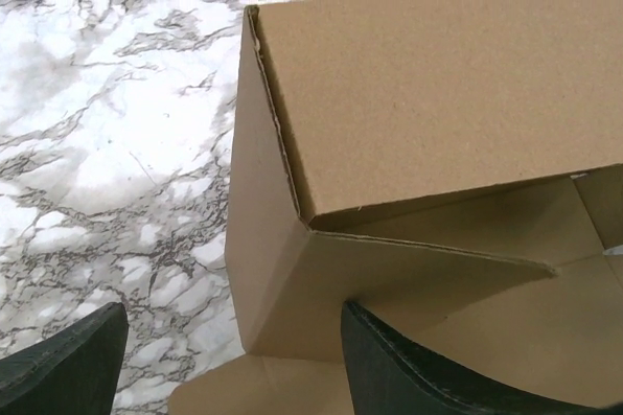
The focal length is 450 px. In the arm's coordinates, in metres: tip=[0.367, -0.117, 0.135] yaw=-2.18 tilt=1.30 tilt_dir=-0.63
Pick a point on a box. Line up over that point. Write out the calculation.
Box: pixel (463, 131)
Spot straight below the gripper: (223, 374)
Offset right in the picture: about 0.051 m
Offset up in the picture: about 0.026 m
Picture right, in the arm's axes = (cos(yaw), sin(yaw)) = (cos(-2.18), sin(-2.18)) = (-0.572, -0.820)
Picture up, in the arm's axes = (-sin(yaw), cos(yaw)) = (0.820, -0.572)
Move = offset right * picture right + offset up * picture up = 0.051 * (-0.572, -0.820) + 0.026 * (0.820, -0.572) = (-0.008, -0.057) m
Target = tip + move = (0.367, -0.117) + (-0.008, -0.057) = (0.359, -0.174) m
Length of the move = sqrt((-0.008)^2 + (-0.057)^2) = 0.058 m
Lined up before moving (within 0.02 m)? 0.058 >= 0.02, so no
